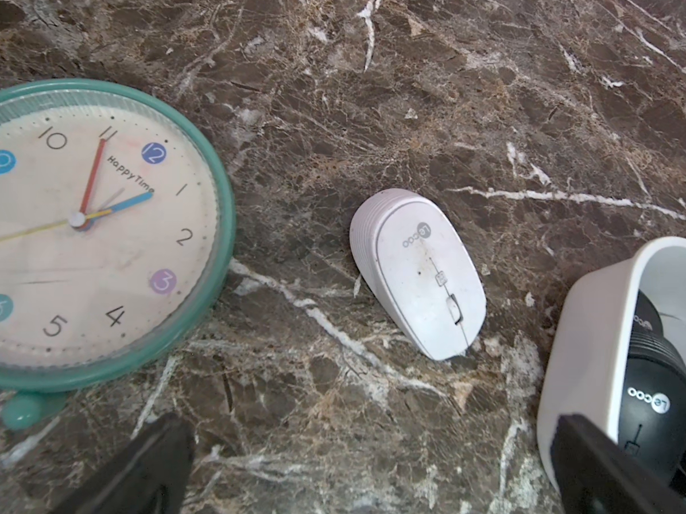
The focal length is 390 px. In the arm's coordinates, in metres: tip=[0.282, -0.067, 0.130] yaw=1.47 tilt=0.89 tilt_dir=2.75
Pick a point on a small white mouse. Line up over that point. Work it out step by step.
Small white mouse: at (413, 260)
Going straight down, the gripper lands at: (297, 405)
Offset right in the picture ≈ 0.053 m
Offset up in the picture ≈ 0.068 m
Picture right, in the arm's axes = (cos(yaw), sin(yaw)) = (cos(1.47), sin(1.47)) = (0.101, 0.995)
Picture up, in the arm's axes = (-sin(yaw), cos(yaw)) = (-0.995, 0.101)
Move = offset right * picture right + offset up * picture up = 0.053 * (0.101, 0.995) + 0.068 * (-0.995, 0.101) = (-0.062, 0.060) m
New position = tip + move = (0.282, -0.067) + (-0.062, 0.060) = (0.220, -0.007) m
Length of the move = sqrt((-0.062)^2 + 0.060^2) = 0.086 m
Already lined up (within 0.02 m)? 0.086 >= 0.02, so no
